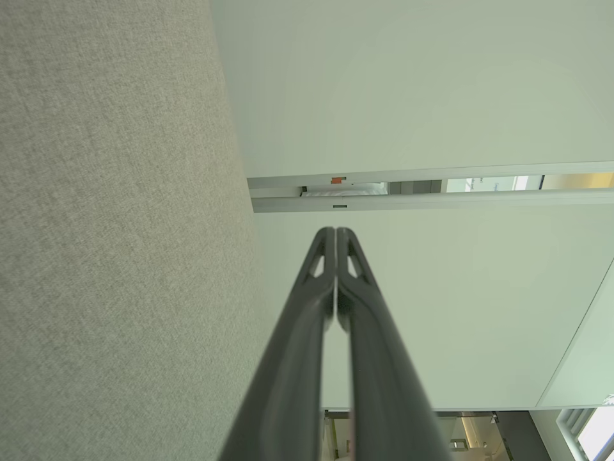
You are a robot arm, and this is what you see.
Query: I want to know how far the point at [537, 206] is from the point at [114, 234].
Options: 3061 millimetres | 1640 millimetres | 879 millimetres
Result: 879 millimetres
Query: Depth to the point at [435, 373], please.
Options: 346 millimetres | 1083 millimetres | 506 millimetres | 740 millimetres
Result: 1083 millimetres
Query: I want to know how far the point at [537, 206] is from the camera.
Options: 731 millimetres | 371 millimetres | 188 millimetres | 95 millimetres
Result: 731 millimetres
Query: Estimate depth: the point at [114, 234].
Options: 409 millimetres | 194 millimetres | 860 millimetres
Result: 194 millimetres
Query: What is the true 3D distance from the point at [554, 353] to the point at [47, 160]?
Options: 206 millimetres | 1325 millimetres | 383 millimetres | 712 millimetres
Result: 1325 millimetres
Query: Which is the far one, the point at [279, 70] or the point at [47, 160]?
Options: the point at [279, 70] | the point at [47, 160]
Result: the point at [279, 70]
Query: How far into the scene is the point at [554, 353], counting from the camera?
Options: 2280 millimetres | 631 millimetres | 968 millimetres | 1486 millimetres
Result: 968 millimetres
